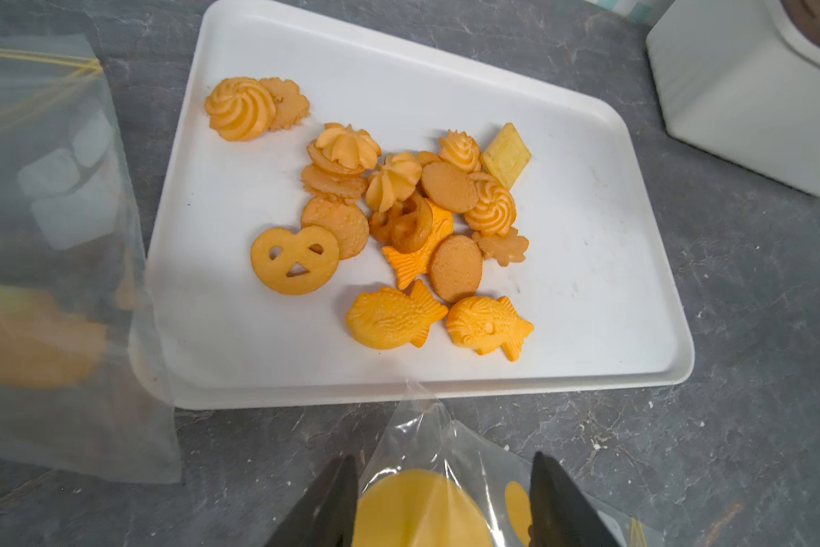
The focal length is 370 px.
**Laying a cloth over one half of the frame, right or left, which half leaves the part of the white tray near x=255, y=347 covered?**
Left.

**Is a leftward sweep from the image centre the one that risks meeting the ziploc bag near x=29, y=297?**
Yes.

